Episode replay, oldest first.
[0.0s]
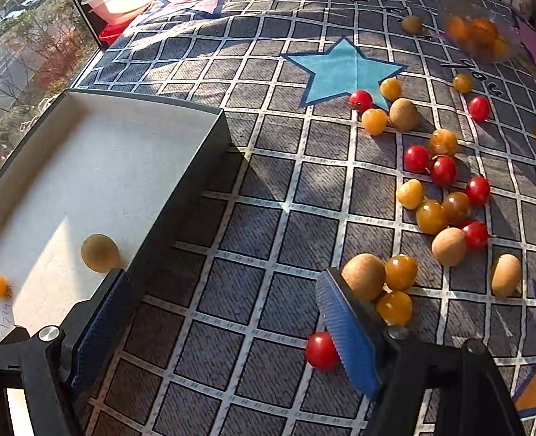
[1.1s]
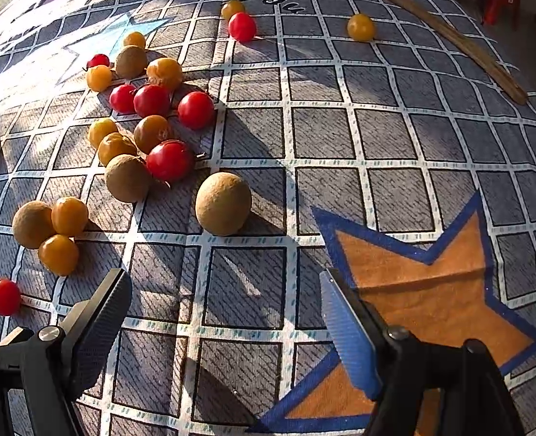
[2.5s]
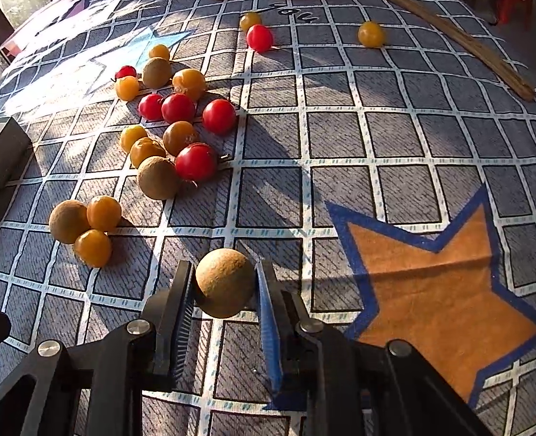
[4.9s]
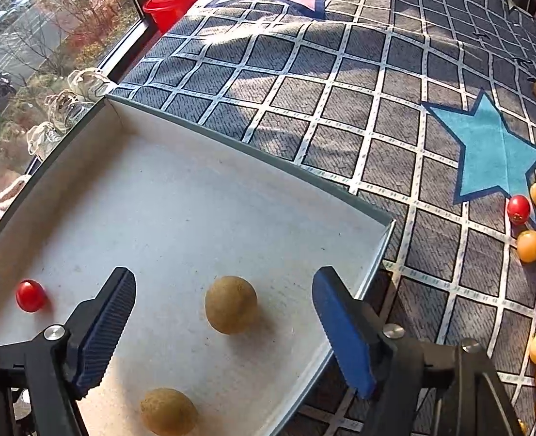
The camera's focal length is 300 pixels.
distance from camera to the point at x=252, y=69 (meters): 0.232
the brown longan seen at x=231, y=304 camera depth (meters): 0.128
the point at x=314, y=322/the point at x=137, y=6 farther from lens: point at x=137, y=6
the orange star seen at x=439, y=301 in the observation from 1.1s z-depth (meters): 0.122
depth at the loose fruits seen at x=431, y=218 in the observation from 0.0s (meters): 0.172
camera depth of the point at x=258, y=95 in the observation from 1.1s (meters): 0.176
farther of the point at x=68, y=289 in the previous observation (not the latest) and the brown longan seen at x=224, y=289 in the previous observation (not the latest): point at x=68, y=289 in the previous observation (not the latest)
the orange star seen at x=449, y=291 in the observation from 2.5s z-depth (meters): 0.126
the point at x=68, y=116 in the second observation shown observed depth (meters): 0.180
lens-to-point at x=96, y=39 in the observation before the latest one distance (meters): 0.298
